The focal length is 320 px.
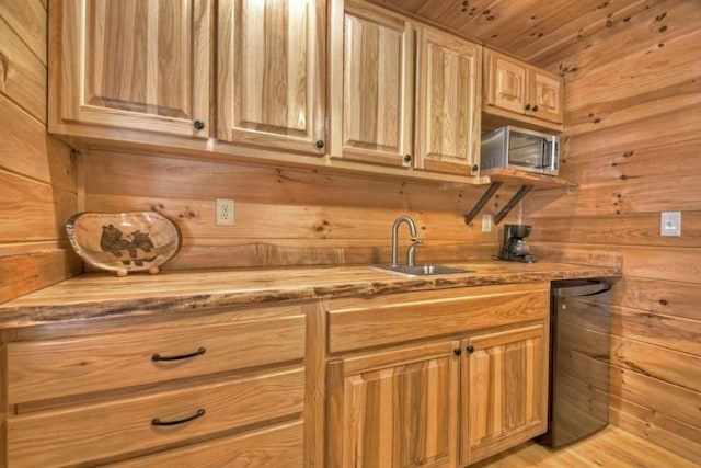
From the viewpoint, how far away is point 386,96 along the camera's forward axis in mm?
1472

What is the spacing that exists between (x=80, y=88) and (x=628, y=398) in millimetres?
2859

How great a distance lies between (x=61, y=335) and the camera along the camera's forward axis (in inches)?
29.7

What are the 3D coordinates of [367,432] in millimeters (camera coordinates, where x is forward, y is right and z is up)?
(1121, 60, -703)

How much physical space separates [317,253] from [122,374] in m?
0.99

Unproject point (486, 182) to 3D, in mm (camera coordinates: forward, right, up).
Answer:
(1771, 764, 288)

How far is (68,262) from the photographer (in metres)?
1.11

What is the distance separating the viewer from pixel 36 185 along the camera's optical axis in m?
0.94

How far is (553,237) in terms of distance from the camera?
2115mm

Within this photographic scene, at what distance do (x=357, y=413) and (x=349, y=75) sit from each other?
1352mm

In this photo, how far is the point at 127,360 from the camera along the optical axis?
80cm

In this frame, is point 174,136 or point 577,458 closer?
point 174,136

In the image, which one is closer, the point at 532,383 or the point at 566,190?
the point at 532,383

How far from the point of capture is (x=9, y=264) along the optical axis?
0.77 m

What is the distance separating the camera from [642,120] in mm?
1696

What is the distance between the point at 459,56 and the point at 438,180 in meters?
0.65

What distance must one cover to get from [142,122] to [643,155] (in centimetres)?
236

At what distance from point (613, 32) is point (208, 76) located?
219 centimetres

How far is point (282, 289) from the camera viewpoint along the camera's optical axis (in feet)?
3.22

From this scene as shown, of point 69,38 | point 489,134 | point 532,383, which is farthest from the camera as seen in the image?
point 489,134

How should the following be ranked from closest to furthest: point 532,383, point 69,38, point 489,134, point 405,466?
point 69,38, point 405,466, point 532,383, point 489,134

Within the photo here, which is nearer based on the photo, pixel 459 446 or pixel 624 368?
pixel 459 446

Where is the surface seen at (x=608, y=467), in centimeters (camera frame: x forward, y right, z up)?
(146, 119, -108)
